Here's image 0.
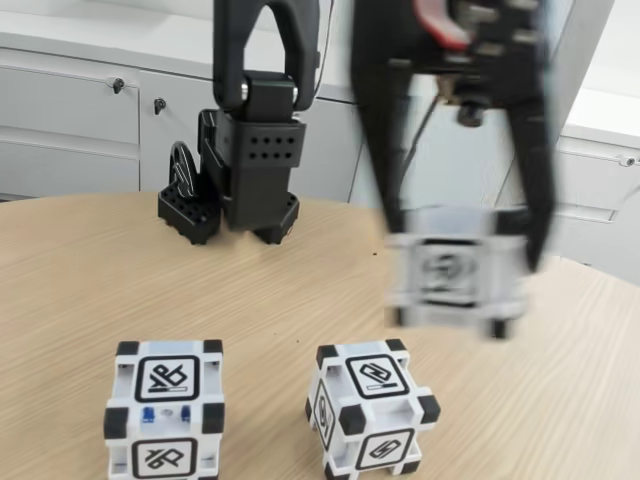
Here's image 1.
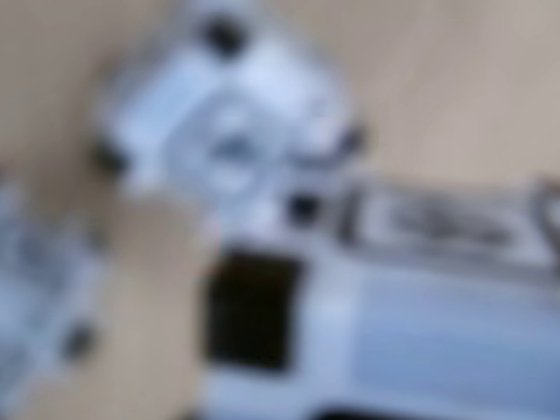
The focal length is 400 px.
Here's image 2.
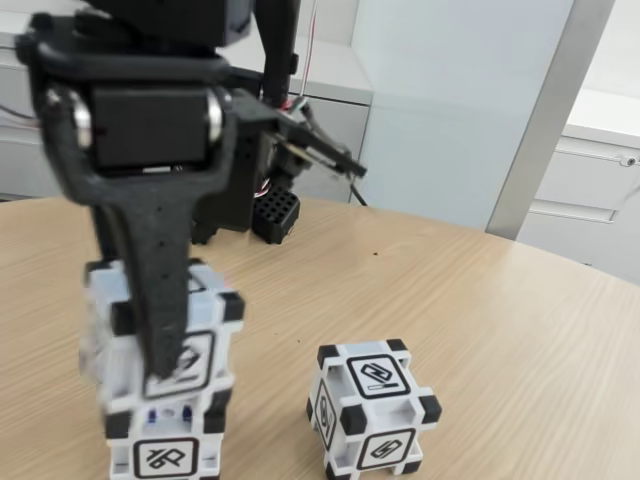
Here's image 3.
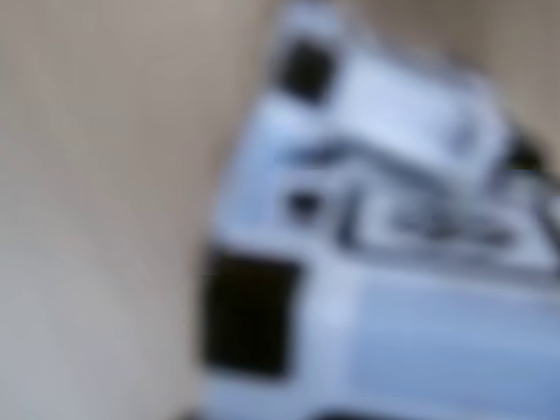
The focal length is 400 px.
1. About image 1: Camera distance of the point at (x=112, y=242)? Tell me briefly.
Around 0.217 m.
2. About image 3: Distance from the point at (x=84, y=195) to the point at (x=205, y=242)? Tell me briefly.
Roughly 0.043 m.
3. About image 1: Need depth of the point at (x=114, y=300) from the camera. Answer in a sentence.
I'd estimate 0.229 m.
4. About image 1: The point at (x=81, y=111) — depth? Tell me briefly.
0.198 m from the camera.
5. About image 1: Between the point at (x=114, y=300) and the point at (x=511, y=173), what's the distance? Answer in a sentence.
My estimate is 0.207 m.
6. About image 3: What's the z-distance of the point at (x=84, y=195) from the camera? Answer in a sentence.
The point at (x=84, y=195) sits about 0.144 m away.
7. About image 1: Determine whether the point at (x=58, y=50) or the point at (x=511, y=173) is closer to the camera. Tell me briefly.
the point at (x=511, y=173)
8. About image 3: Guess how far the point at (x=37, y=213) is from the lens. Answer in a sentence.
I'd estimate 0.148 m.
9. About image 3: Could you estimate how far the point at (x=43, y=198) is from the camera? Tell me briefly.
Maybe 0.146 m.
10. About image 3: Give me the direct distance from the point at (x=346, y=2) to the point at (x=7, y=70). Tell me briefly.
Around 0.102 m.
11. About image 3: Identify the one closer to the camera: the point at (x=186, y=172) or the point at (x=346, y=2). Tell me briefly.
Closer: the point at (x=346, y=2)
